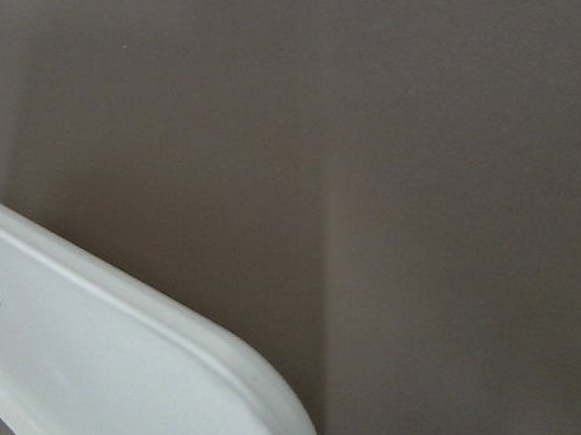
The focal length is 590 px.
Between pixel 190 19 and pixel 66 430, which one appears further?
pixel 190 19

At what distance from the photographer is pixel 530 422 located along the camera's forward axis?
27.0 cm

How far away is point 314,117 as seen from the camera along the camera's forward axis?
0.898ft

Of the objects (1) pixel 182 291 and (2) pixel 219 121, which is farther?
(1) pixel 182 291

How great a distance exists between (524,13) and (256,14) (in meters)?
0.11

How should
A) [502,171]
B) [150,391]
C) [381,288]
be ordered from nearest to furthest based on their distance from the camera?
[150,391] → [502,171] → [381,288]

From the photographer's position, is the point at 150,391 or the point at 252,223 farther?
the point at 252,223

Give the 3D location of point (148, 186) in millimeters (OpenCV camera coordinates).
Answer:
(-77, -17, 315)

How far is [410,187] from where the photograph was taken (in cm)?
26.5

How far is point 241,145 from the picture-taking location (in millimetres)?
290

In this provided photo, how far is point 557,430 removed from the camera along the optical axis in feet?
0.88

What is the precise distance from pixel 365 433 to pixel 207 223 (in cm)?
13.5

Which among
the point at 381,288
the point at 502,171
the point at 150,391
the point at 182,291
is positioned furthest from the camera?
the point at 182,291

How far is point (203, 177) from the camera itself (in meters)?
0.30

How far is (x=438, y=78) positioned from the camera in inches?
9.87

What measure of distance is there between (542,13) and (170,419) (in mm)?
204

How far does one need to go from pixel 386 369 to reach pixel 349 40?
0.513 ft

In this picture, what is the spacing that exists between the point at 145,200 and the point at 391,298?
0.14 meters

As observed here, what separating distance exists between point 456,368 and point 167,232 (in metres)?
0.16

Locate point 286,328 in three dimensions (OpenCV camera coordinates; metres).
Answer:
(-0.002, 0.058, 0.305)

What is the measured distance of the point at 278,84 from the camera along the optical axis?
0.905 ft

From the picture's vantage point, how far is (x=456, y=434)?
0.28 metres

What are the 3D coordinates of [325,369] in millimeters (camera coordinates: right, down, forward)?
(18, 78, 302)
